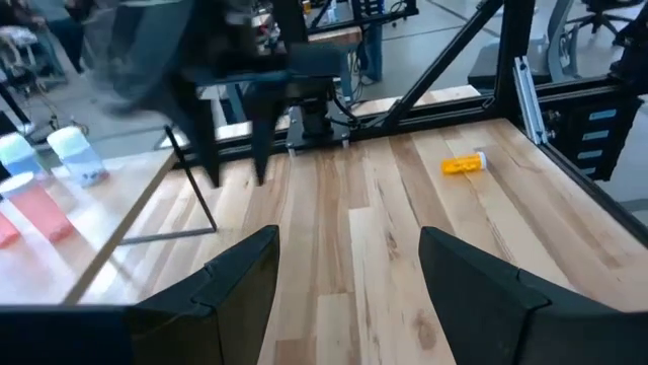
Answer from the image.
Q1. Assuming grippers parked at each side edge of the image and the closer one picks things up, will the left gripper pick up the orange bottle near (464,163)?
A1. no

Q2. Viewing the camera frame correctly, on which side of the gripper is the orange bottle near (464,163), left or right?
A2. right

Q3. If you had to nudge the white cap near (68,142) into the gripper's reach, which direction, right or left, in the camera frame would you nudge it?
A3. right

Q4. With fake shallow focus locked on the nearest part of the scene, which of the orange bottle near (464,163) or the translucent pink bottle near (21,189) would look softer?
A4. the orange bottle

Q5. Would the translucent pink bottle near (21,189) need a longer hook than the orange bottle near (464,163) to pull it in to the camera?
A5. no

